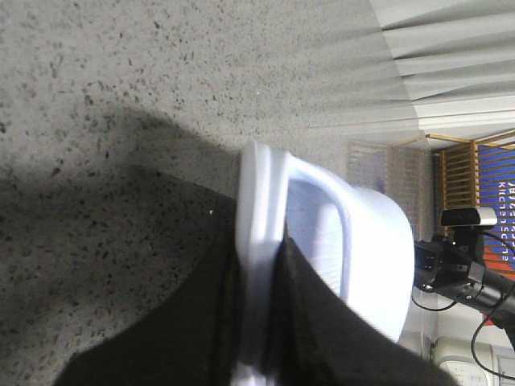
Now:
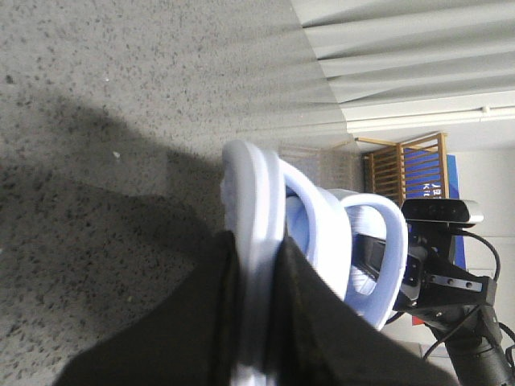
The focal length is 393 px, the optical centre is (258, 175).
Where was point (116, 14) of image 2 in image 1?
[256, 43]
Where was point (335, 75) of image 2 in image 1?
[410, 73]
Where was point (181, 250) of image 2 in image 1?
hidden
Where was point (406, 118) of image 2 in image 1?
[482, 115]
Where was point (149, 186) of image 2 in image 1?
hidden
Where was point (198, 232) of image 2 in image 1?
hidden
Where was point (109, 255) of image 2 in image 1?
hidden
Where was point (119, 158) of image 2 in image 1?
hidden
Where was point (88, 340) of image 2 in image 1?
hidden
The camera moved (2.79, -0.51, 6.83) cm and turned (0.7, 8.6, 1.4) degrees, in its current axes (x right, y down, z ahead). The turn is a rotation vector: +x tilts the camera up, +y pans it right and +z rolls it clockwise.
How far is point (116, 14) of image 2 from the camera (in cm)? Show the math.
Match in image 1: (256, 43)
Lens distortion: small
Corrected for the turn = (256, 43) rotated by (-0.7, -8.6, -1.4) degrees = (193, 48)
Shift in x = 193 − 116 = 77 px
Pixels from centre = 193 − 258 = -65 px
Depth = (focal length × move right − pixels from centre × move ahead) / shift = (393 × 2.79 − (-65) × 6.83) / 77 = (1096.47 − (-443.95)) / 77 = 1540.42 / 77 = 20.0 cm
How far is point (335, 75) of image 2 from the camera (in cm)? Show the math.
Match in image 1: (410, 73)
Lens distortion: small
Corrected for the turn = (410, 73) rotated by (-0.7, -8.6, -1.4) degrees = (343, 80)
Shift in x = 343 − 335 = 8 px, too small to triangulate
Estimated depth ≈ 82.6 cm
